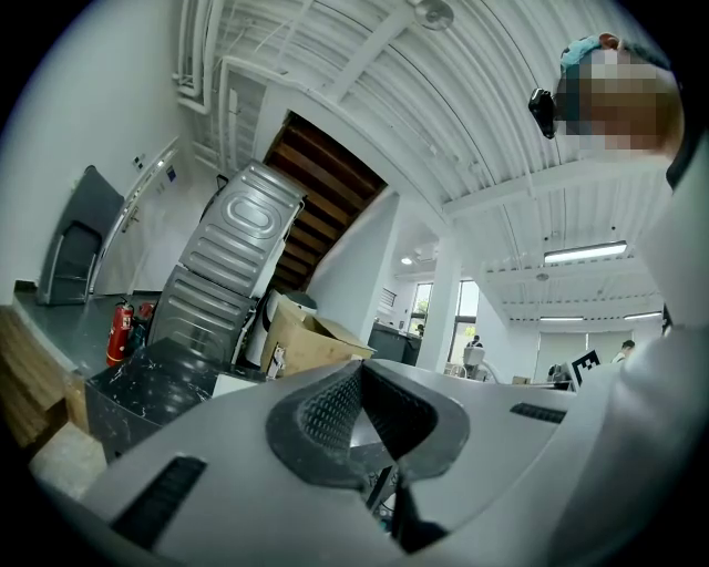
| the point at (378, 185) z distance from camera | 178.3 centimeters |
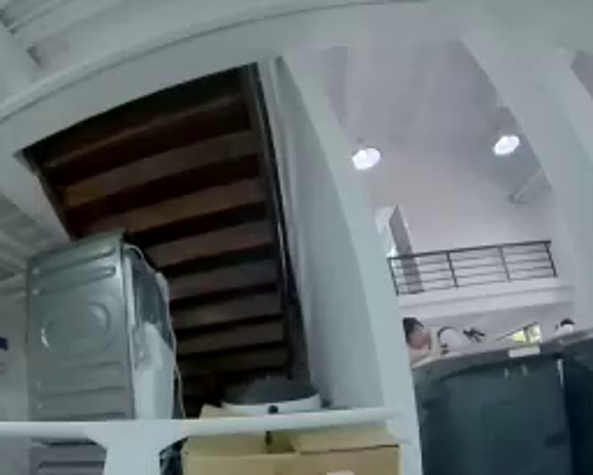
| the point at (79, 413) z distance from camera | 97.3 centimeters |
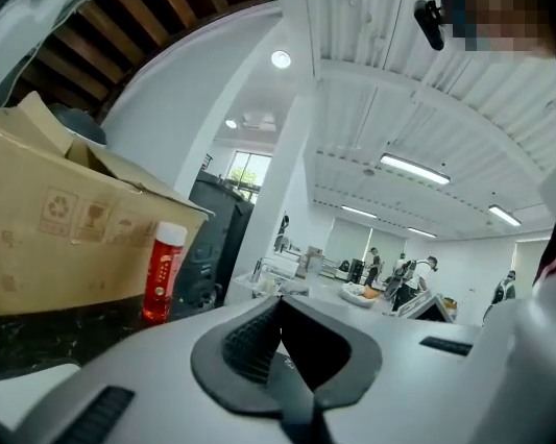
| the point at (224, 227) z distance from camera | 117.9 centimeters |
